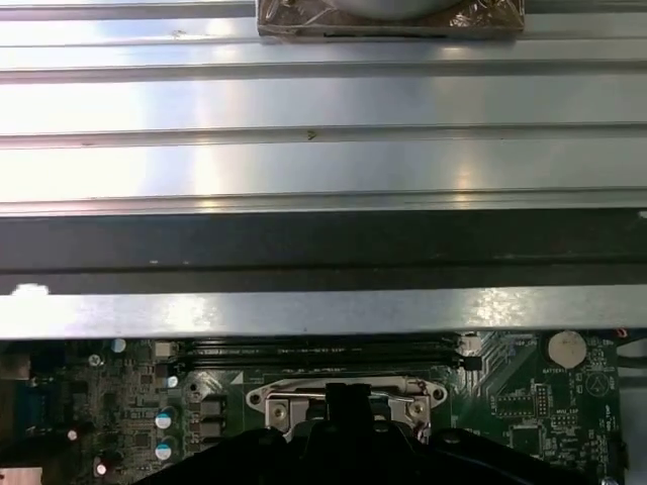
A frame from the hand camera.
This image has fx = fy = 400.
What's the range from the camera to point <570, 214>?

approx. 6.2 centimetres

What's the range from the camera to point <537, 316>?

approx. 6.1 centimetres

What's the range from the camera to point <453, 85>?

approx. 24.2 centimetres

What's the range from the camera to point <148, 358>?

approx. 20.5 centimetres

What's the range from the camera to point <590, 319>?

approx. 6.1 centimetres

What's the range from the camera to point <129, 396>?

approx. 20.4 centimetres

